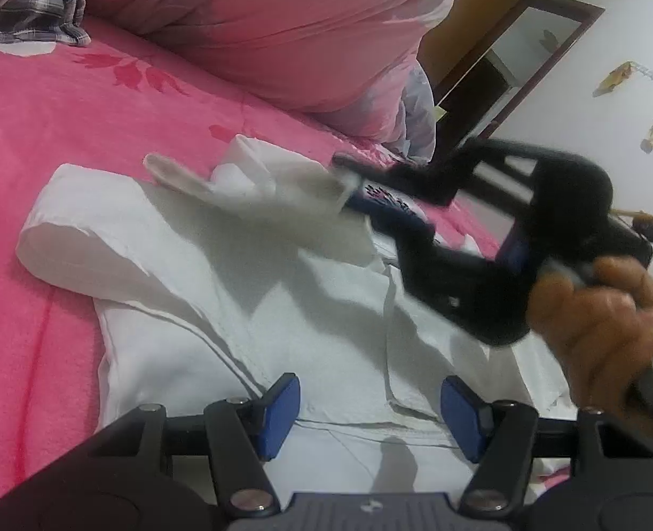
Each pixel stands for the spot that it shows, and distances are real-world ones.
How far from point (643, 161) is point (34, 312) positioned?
2078mm

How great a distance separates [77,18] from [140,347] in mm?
429

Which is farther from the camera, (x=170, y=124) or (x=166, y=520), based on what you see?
(x=170, y=124)

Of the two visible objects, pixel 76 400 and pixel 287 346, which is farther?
pixel 287 346

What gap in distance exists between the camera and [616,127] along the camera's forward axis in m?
1.519

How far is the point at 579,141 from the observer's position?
1682 mm

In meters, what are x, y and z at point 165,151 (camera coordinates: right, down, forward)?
(-0.119, -0.084, 0.268)

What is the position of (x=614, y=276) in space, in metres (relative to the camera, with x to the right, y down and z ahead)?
(0.143, 0.003, 0.161)

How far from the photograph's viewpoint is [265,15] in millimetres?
431

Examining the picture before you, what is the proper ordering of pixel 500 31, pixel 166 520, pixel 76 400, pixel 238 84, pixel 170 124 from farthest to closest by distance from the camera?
1. pixel 500 31
2. pixel 238 84
3. pixel 170 124
4. pixel 76 400
5. pixel 166 520

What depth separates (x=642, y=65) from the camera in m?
1.422

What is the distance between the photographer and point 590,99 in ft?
5.469

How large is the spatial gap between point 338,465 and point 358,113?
650 millimetres

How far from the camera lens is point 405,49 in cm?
59.1

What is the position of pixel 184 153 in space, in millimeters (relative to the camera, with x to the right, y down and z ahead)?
(-110, -87, 285)

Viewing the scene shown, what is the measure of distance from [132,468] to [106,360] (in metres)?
0.065

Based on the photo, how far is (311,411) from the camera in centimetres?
15.7

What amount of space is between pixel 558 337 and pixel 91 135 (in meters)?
0.292

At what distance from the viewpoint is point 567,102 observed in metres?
1.787

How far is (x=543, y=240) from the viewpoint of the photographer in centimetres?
19.1

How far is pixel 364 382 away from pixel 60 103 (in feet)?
0.897

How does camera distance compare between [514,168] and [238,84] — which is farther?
[238,84]

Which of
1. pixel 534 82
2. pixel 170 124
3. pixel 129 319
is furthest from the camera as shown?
pixel 534 82
